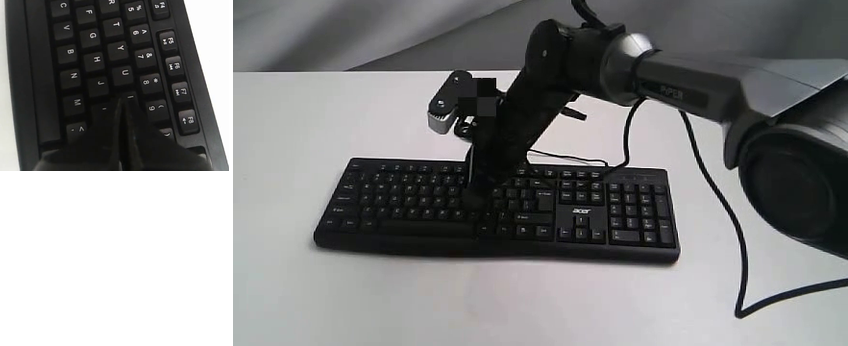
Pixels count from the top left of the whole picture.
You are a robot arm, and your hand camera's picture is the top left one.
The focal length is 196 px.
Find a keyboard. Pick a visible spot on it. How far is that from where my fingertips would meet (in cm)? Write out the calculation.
Where the fingertips would meet: pixel (122, 122), depth ≈ 12.0 cm
Keyboard: pixel (85, 40), depth ≈ 15.0 cm
Ahead = object depth - fingertip depth = 15.0 - 12.0 = 3.0 cm
Right of the fingertips ≈ -2.8 cm
Down from the fingertips ≈ -5.4 cm
Distance = √(ahead² + right² + down²) = √(3.0² + (-2.8)² + (-5.4)²) = 6.8 cm
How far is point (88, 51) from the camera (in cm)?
14.9
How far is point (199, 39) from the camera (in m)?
0.165
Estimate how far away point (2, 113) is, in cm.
16.2
